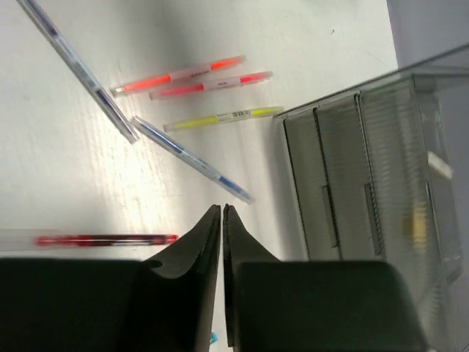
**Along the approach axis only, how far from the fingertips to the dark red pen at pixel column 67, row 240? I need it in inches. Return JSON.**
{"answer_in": 1.0}

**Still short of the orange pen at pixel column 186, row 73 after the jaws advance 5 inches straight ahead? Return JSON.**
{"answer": true}

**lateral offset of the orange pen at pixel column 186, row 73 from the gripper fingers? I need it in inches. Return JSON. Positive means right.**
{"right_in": -1.7}

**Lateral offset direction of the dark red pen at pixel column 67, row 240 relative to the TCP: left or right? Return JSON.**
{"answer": "left"}

